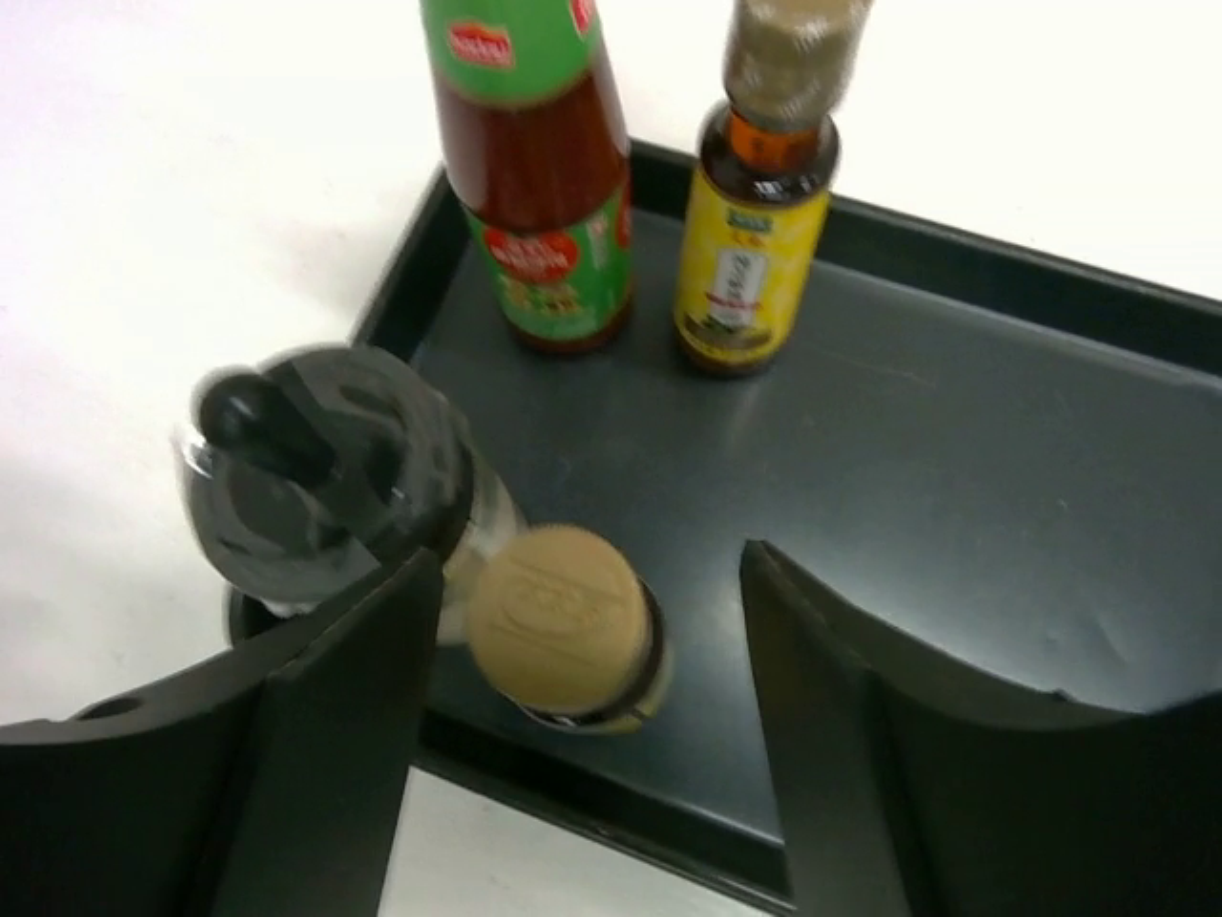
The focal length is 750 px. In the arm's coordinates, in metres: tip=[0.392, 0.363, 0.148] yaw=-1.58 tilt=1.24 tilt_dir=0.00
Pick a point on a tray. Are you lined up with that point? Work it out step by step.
Tray: at (978, 440)
Spot straight below the gripper: (589, 562)
Gap right in the image ≈ 0.134 m
Gap up in the image ≈ 0.070 m
Image right, in the arm's axes = (cos(yaw), sin(yaw)) = (cos(-1.58), sin(-1.58)) = (-0.009, -1.000)
Image up, in the arm's axes = (-sin(yaw), cos(yaw)) = (1.000, -0.009)
Move = gap right × image right + gap up × image up = 0.134 × (-0.009, -1.000) + 0.070 × (1.000, -0.009) = (0.069, -0.135) m
Target = tip + move = (0.392, 0.363) + (0.069, -0.135) = (0.461, 0.228) m
Distance to move = √(0.069² + (-0.135)²) = 0.152 m
Lined up (within 0.02 m)? 0.152 ≥ 0.02, so no
